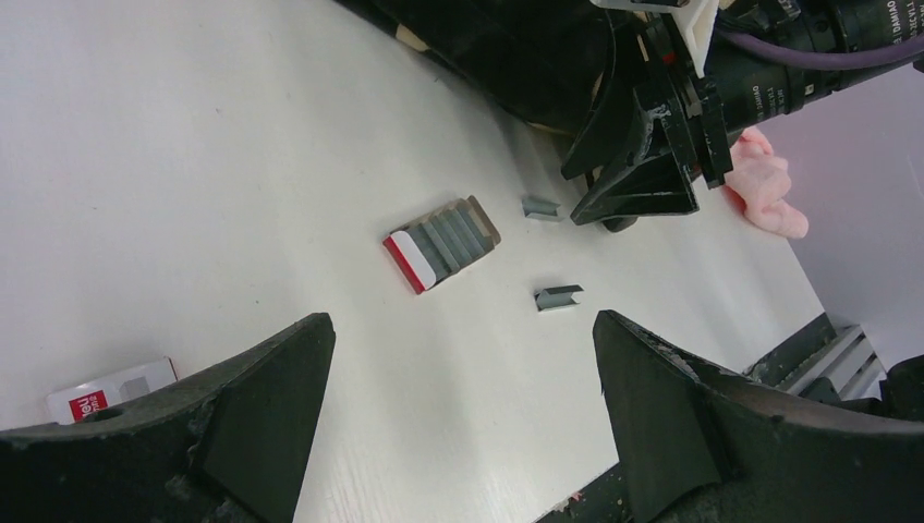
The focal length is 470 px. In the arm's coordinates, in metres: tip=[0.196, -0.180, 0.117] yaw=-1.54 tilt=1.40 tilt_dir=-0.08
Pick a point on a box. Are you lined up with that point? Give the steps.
Box: at (75, 402)
Going straight down, the gripper lands at: (345, 391)
Error right in the picture ≈ -0.103 m
Error up in the picture ≈ -0.018 m
Picture right, in the arm's axes = (cos(yaw), sin(yaw)) = (cos(-1.54), sin(-1.54)) = (0.031, -1.000)
Picture up, in the arm's axes = (-sin(yaw), cos(yaw)) = (1.000, 0.031)
Move = error right * picture right + error up * picture up = -0.103 * (0.031, -1.000) + (-0.018) * (1.000, 0.031) = (-0.021, 0.102) m
Target = tip + move = (0.196, -0.180) + (-0.021, 0.102) = (0.175, -0.078) m
Distance to move = sqrt((-0.021)^2 + 0.102^2) = 0.104 m
Lined up (within 0.02 m)? 0.104 >= 0.02, so no
